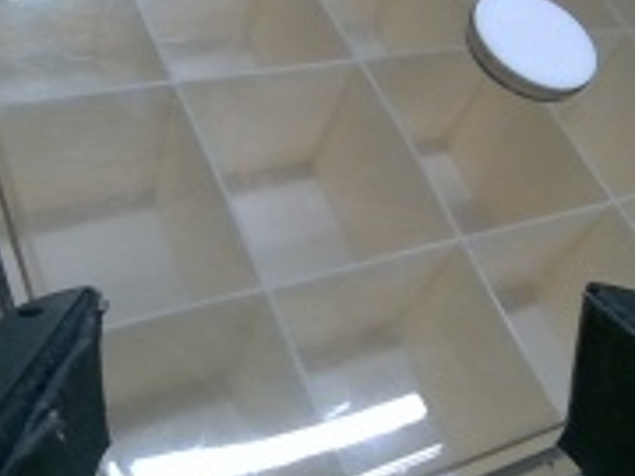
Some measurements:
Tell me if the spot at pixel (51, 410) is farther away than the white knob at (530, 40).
no
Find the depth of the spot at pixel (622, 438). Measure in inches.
Maybe 3.5 inches.
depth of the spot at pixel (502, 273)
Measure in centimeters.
23.1 centimeters, roughly.
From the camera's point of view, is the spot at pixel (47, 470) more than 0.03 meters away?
yes
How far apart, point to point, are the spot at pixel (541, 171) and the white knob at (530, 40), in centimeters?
Somewhere around 5.8 centimeters.
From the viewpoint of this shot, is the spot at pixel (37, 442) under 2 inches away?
no
